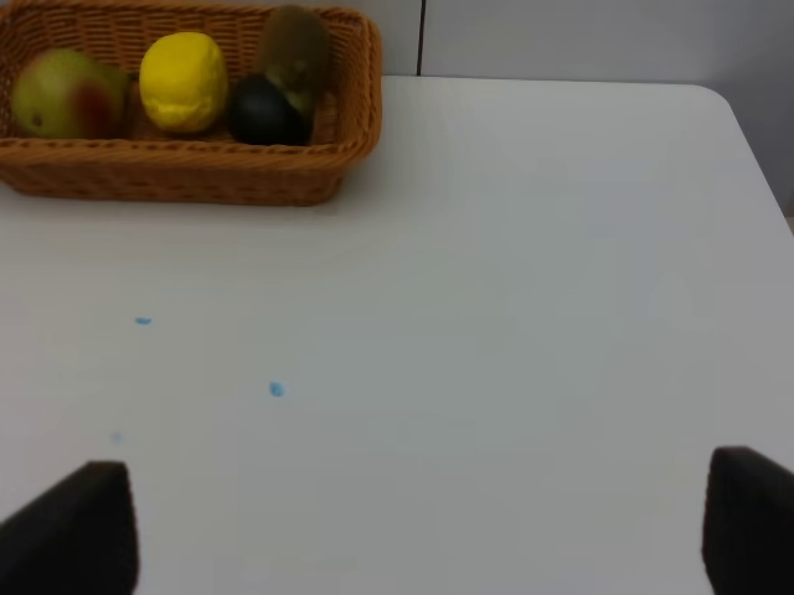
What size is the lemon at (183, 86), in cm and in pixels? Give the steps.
Physical size ≈ 7.2 cm
Opposite edges: (183, 32), (183, 132)
Size in pixels = 132 - 32 = 100 px
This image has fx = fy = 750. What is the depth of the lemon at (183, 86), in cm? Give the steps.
Distance from the camera = focal length · physical size / size in pixels = 750 · 7.2 / 100 = 54.0 cm
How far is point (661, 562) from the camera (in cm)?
38.0
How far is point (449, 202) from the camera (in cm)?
55.5
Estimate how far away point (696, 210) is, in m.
0.559
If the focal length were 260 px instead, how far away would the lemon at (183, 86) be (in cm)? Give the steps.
Distance from the camera = focal length · physical size / size in pixels = 260 · 7.2 / 100 = 18.7 cm
